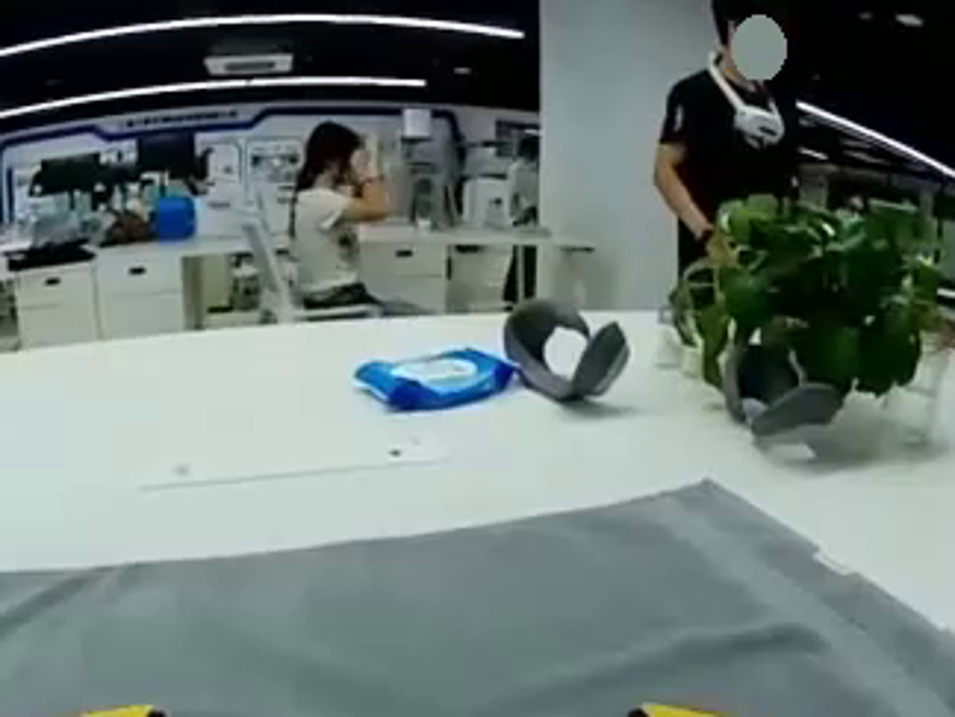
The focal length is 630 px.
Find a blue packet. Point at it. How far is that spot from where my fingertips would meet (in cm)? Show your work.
Where the fingertips would meet: pixel (404, 672), depth ≈ 12.4 cm
Blue packet: pixel (464, 376), depth ≈ 74.8 cm
Ahead = object depth - fingertip depth = 74.8 - 12.4 = 62.4 cm
Right of the fingertips ≈ 6.0 cm
Down from the fingertips ≈ -11.6 cm
Distance = √(ahead² + right² + down²) = √(62.4² + 6.0² + (-11.6)²) = 63.8 cm
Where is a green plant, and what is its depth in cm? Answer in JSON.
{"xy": [832, 290], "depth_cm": 58.7}
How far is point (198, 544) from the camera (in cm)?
43.8
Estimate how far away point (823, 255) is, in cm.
58.2
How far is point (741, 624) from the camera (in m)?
0.349
